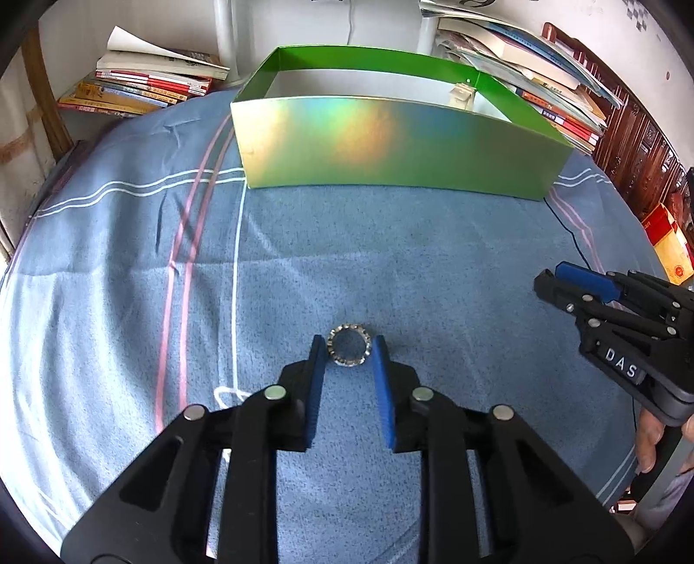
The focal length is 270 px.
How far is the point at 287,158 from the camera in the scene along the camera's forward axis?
166 millimetres

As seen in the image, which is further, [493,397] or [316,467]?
[493,397]

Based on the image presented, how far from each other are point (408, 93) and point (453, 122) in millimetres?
195

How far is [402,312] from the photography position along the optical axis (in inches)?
5.61

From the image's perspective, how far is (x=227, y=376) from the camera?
117mm

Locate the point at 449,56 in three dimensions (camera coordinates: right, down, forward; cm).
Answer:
(18.8, -40.3, 33.9)

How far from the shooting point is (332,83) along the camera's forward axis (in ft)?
0.894

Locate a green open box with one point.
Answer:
[390,143]

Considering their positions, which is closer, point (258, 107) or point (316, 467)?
point (316, 467)

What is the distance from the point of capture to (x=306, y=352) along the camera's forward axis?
0.419 feet

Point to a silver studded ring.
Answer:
(348, 345)

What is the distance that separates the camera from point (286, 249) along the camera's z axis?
15.9 cm

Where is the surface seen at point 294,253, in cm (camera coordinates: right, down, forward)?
(-3.1, -1.3, 15.8)

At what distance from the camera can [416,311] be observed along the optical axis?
0.469 feet

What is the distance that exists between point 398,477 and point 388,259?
0.122 metres

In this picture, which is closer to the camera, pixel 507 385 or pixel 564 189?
pixel 507 385

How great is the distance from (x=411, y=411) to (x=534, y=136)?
206 mm

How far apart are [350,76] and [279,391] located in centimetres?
34.5

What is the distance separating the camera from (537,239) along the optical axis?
0.597ft
